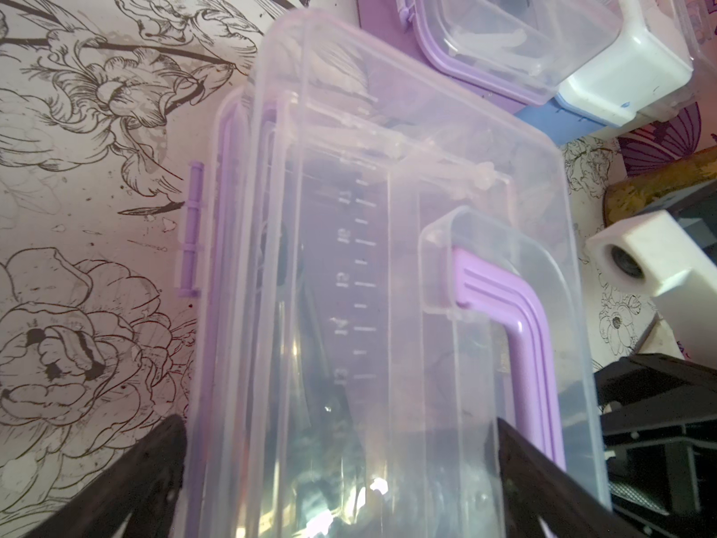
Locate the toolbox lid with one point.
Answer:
(385, 232)

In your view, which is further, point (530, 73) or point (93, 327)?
point (530, 73)

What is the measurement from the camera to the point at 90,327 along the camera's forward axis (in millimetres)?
140

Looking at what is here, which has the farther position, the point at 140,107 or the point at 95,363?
the point at 140,107

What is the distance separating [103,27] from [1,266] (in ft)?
0.448

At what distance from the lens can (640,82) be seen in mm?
293

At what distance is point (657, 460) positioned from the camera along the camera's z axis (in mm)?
150

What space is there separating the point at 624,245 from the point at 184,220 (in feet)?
0.694

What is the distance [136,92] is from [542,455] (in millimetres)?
242

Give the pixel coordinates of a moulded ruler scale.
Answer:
(355, 288)

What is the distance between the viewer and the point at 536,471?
0.249 feet

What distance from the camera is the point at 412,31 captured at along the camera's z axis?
205mm

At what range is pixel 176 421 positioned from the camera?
0.294 ft

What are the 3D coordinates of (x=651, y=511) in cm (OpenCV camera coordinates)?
(13.5, 10.5, 15.2)

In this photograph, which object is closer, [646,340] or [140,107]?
[140,107]

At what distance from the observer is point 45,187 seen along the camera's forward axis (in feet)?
0.453

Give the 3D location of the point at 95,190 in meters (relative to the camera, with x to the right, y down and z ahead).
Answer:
(-0.139, -0.039, 0.149)

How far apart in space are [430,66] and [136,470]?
255 mm

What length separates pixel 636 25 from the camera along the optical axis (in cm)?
25.1
